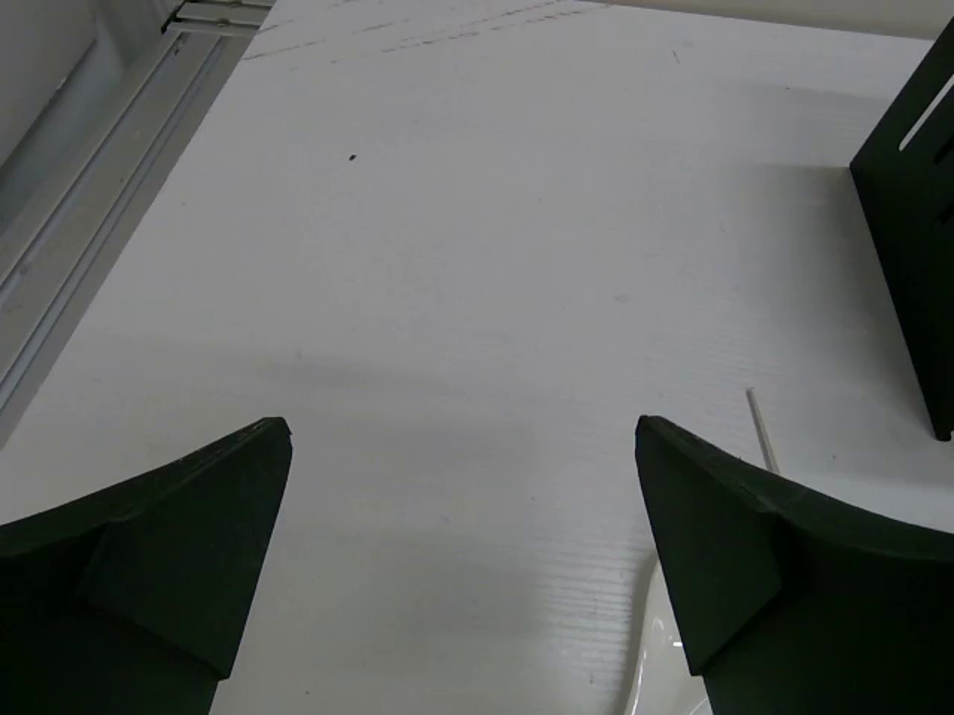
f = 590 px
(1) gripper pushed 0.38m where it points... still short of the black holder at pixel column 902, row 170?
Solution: No.
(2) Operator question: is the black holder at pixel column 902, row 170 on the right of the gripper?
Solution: Yes.
